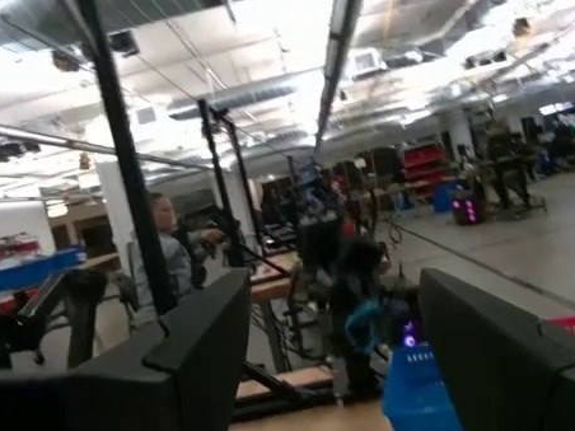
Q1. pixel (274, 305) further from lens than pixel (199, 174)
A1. nope

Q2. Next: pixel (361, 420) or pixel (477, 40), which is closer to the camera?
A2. pixel (361, 420)

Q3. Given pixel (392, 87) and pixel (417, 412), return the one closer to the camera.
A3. pixel (417, 412)

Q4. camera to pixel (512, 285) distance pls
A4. around 3.40 m

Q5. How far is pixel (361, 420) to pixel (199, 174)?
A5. around 4.97 m

